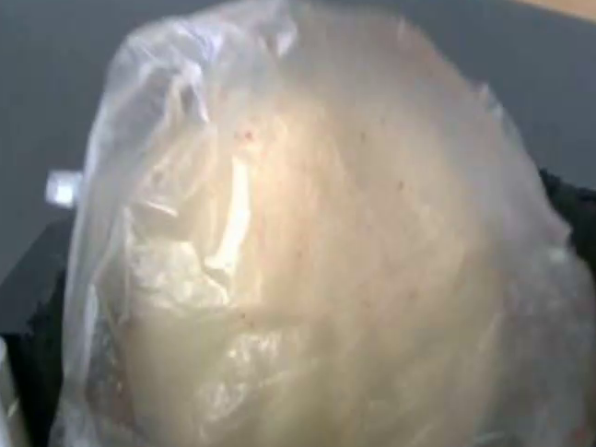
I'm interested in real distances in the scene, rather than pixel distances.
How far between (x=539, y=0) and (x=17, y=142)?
0.22 m

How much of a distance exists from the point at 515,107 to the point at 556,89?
0.02m

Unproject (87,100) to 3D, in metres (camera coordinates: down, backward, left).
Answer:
(-0.035, -0.168, 0.079)

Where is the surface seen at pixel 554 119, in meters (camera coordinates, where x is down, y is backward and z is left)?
(-0.029, -0.159, -0.095)

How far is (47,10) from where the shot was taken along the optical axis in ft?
0.65

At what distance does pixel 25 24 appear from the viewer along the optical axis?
193 mm

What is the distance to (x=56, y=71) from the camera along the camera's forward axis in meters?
0.18

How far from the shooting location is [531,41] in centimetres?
17.9

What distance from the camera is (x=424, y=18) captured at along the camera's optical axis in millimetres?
187

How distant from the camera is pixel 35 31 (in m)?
0.19

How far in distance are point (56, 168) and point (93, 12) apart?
7.0 centimetres

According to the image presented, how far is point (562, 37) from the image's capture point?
0.18 metres

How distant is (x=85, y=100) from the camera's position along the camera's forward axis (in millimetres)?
168

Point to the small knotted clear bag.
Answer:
(330, 272)
